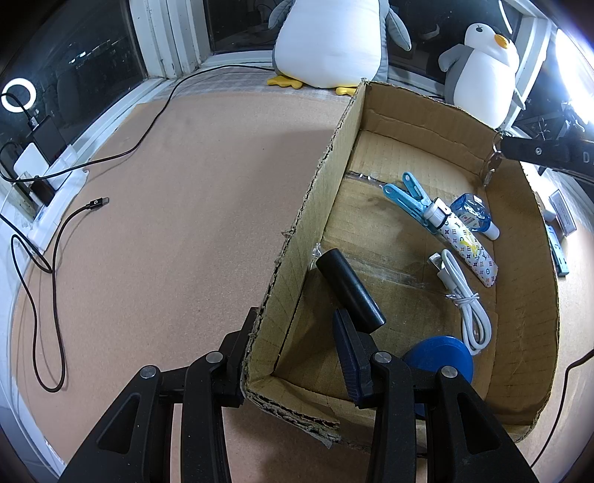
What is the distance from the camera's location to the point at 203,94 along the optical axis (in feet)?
0.91

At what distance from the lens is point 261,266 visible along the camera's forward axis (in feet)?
0.49

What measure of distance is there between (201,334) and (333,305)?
3.34 inches

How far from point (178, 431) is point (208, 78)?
51.7 centimetres

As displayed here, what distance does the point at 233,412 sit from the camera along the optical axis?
0.350 ft

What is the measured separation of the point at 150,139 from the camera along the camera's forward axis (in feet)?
0.74

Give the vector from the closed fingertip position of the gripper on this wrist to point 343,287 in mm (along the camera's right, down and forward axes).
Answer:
(25, -16, -9)

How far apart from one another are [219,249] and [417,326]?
5.60 inches

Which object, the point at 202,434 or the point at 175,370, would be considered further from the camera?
the point at 175,370

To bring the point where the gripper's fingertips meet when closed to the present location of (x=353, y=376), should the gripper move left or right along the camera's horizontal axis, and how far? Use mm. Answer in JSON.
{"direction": "right", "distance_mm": 21}

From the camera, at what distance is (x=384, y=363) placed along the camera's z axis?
0.236 ft

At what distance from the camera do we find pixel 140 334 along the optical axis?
0.411 feet

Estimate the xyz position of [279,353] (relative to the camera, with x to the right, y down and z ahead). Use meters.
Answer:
(-0.010, 0.055, 0.117)

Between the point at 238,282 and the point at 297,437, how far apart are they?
10.5 centimetres

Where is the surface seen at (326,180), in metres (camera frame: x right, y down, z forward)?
(0.016, -0.040, 0.122)

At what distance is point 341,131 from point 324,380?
14.7 centimetres

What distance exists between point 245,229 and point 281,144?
0.10 metres

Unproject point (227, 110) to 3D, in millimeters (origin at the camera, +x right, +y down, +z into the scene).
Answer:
(-91, -183, 243)

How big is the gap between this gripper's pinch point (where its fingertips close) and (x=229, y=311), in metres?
0.04

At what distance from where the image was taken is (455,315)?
0.413 ft

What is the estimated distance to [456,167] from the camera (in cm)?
19.3

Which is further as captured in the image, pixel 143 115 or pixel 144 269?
pixel 143 115

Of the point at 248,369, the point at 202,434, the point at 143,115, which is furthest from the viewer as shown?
the point at 143,115

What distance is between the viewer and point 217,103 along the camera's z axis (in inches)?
10.07

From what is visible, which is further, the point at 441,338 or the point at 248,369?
the point at 441,338

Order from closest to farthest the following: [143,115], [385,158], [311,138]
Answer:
[385,158]
[311,138]
[143,115]

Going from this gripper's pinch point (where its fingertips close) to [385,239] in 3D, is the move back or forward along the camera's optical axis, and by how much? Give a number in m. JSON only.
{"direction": "forward", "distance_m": 0.023}
